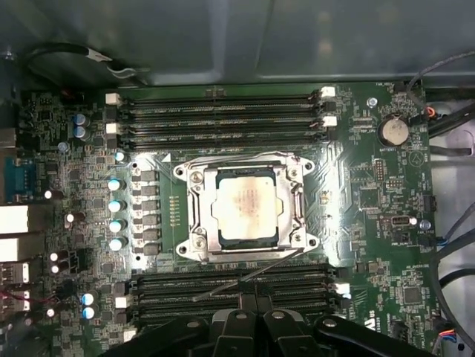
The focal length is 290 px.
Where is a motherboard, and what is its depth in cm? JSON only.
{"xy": [175, 190], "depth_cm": 21.4}
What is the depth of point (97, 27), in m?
0.148
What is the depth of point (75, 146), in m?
0.212
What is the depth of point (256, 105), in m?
0.218
